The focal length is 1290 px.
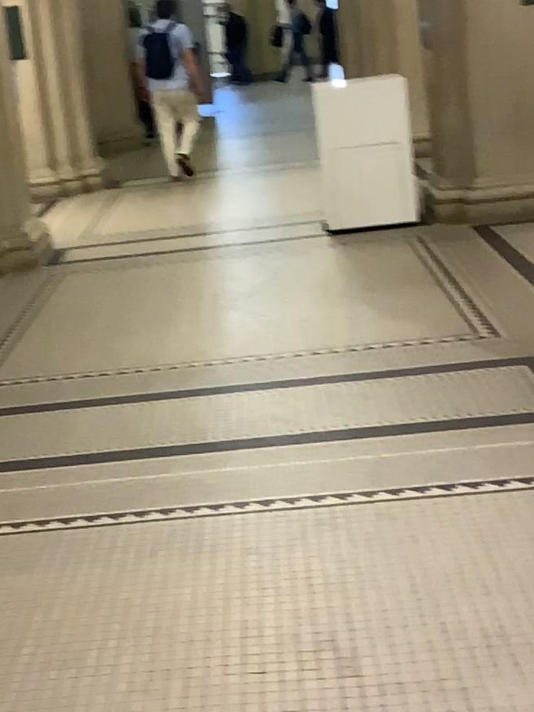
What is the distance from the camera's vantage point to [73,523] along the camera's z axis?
4.17 meters

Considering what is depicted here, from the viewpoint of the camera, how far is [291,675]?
3.13 meters

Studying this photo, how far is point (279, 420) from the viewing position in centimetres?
491

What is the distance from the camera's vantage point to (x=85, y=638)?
3384mm

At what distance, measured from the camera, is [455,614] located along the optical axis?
3351 millimetres

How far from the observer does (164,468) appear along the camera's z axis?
14.9ft
